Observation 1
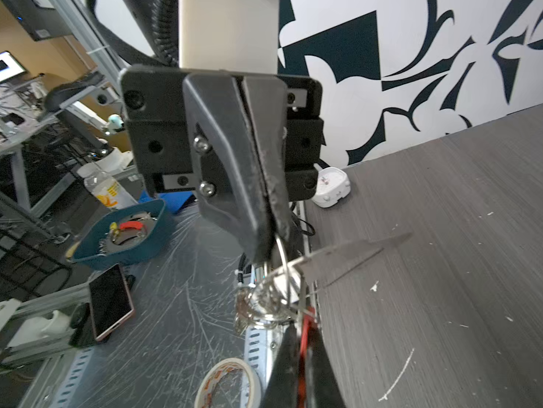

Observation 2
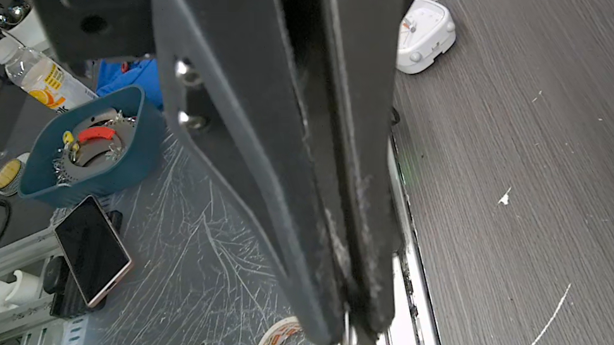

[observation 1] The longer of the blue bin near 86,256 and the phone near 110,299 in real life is the blue bin.
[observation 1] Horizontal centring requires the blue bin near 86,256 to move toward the right.
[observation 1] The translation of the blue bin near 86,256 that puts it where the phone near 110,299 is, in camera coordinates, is 149 millimetres right, 63 millimetres down and 111 millimetres back.
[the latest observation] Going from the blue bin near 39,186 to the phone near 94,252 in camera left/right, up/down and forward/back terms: 152 millimetres right, 79 millimetres down and 105 millimetres back.
